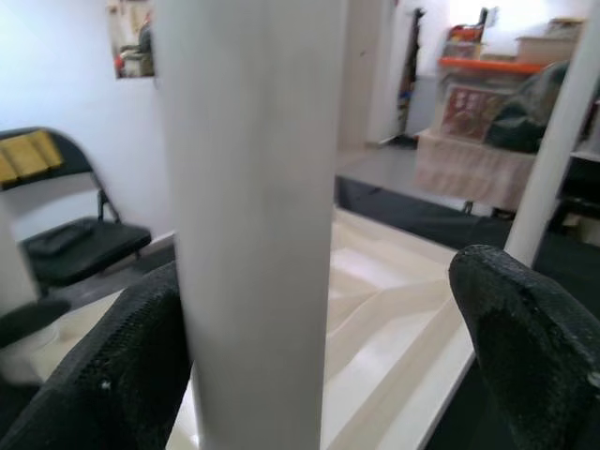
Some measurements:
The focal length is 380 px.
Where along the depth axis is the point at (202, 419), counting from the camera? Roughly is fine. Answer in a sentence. By my estimate, the point at (202, 419) is 9cm from the camera.
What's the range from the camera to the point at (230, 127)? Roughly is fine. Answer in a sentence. The picture puts the point at (230, 127) at a depth of 6cm.
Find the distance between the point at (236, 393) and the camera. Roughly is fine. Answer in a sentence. Relative to the camera, the point at (236, 393) sits at a depth of 8cm.
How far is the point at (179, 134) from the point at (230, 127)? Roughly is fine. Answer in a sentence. Going straight from the point at (179, 134) to the point at (230, 127) covers 1cm.
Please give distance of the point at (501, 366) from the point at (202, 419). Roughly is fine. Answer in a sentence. The vector from the point at (501, 366) to the point at (202, 419) has a length of 6cm.
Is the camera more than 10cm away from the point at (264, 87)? No.
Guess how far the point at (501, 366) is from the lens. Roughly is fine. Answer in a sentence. In camera coordinates, the point at (501, 366) has a depth of 8cm.
